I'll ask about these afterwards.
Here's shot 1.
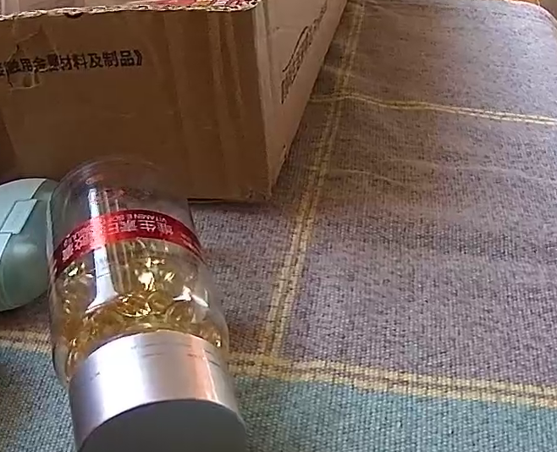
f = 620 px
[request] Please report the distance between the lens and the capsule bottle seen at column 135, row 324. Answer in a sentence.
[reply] From where the picture was taken, the capsule bottle seen at column 135, row 324 is about 6 inches away.
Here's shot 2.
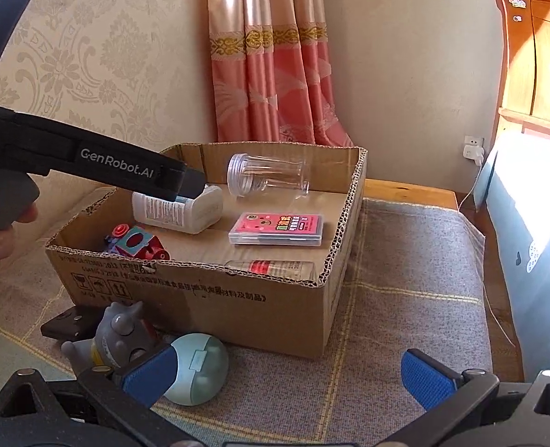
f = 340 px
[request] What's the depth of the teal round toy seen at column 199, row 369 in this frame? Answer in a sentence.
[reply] The depth at the teal round toy seen at column 199, row 369 is 9 inches.
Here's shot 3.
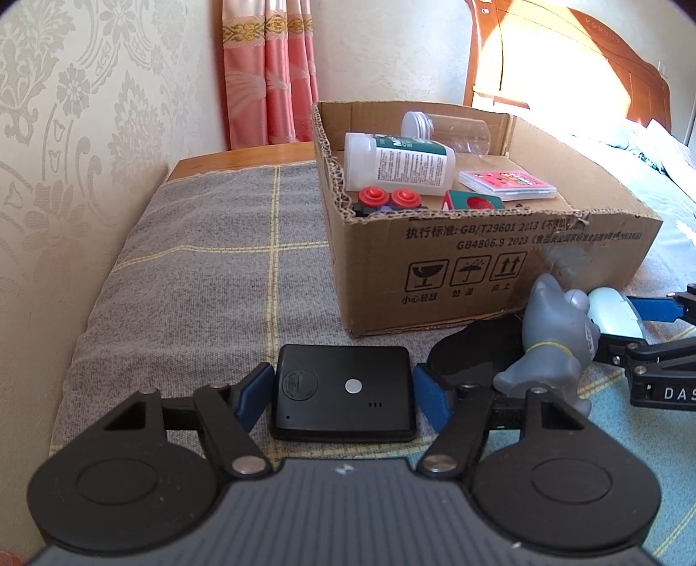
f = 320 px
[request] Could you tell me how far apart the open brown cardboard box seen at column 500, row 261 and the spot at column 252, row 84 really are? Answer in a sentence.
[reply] The direct distance between the open brown cardboard box seen at column 500, row 261 and the spot at column 252, row 84 works out to 29 inches.
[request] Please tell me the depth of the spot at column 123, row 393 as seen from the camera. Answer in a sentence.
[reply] Judging by eye, the spot at column 123, row 393 is 6 inches from the camera.
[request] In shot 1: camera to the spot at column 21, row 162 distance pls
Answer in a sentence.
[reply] Measured from the camera, the spot at column 21, row 162 is 9 inches away.
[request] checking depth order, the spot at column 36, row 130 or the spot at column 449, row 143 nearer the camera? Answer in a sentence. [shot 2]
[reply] Measured from the camera, the closer of the spot at column 36, row 130 and the spot at column 449, row 143 is the spot at column 36, row 130.
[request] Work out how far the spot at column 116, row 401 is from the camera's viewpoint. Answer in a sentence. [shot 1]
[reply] Looking through the camera, the spot at column 116, row 401 is about 5 inches away.
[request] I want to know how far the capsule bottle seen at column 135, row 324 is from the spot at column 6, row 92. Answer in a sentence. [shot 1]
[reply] The distance separating the capsule bottle seen at column 135, row 324 and the spot at column 6, row 92 is roughly 5 inches.
